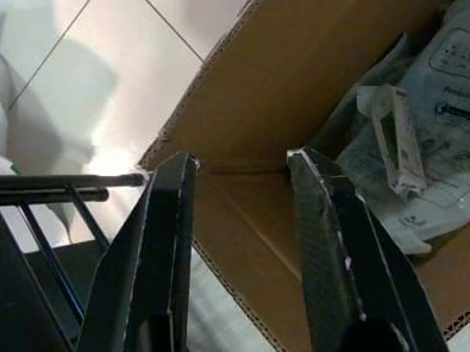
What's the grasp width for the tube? 3.6 cm.
